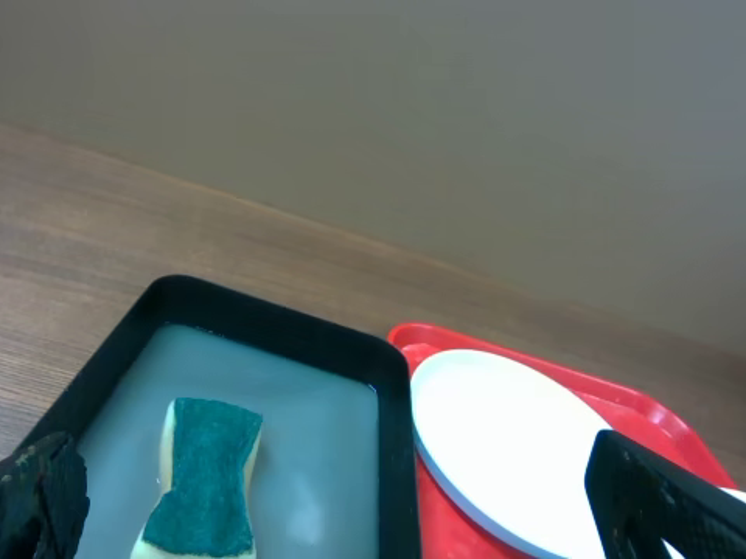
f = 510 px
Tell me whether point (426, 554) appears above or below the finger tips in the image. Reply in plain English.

Point (426, 554) appears below the finger tips in the image.

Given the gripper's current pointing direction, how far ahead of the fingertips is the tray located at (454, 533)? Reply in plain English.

5.1 inches ahead.

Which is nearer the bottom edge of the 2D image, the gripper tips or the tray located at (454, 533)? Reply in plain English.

The tray located at (454, 533) is nearer the bottom of the 2D image than the gripper tips.

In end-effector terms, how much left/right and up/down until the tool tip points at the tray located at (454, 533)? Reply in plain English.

Slide 2.8 inches to the right and 7.6 inches down.

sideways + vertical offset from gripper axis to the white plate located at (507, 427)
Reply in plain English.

The in-plane displacement from the gripper axis to the white plate located at (507, 427) amounts to 5.3 inches to the right and 8.1 inches down.

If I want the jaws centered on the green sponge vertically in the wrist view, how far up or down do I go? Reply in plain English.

4.8 inches down.

